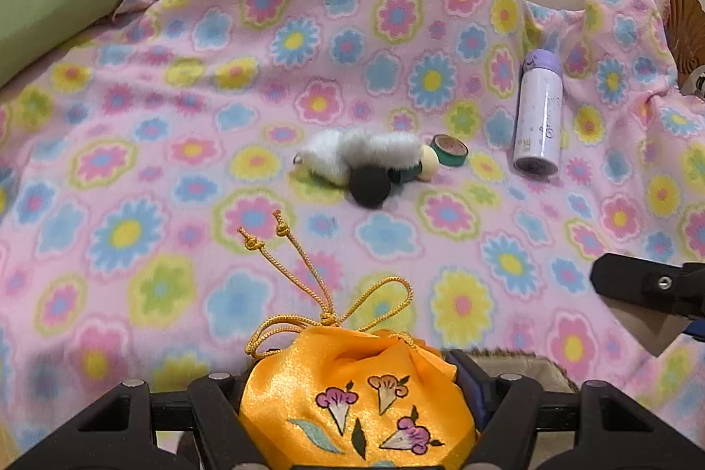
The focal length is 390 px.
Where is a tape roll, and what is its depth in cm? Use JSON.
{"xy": [450, 151], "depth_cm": 44.9}
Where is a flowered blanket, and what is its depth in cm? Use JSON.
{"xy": [113, 172], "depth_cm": 29.5}
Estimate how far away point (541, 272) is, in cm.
34.7
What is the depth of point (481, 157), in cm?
48.8
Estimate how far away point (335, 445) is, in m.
0.089
